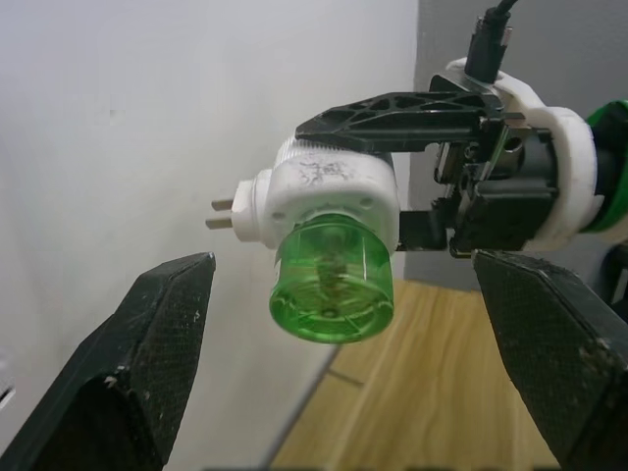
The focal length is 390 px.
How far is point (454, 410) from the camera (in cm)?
38.8
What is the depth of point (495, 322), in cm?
9.2
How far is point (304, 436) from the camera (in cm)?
37.3
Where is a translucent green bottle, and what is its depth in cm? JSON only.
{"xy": [335, 279], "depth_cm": 10.6}
